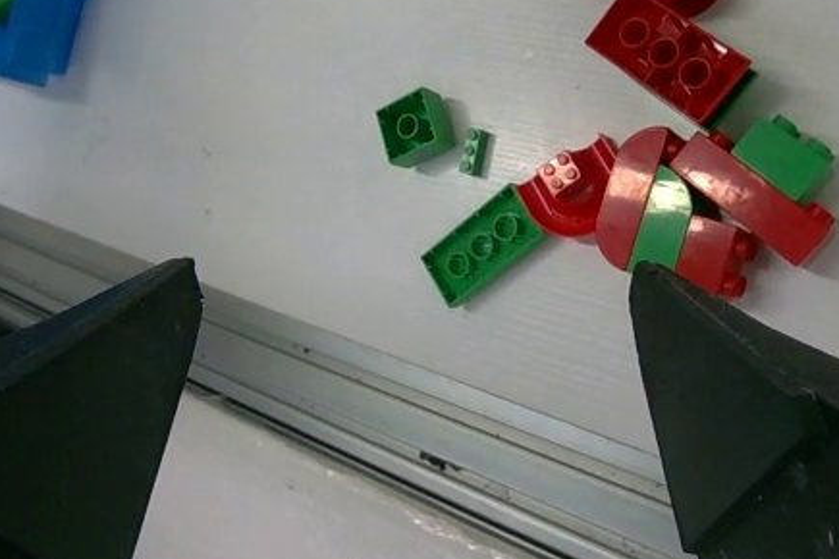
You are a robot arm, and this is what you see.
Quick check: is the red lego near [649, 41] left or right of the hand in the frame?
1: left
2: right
2

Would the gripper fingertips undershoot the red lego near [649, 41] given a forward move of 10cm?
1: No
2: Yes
2

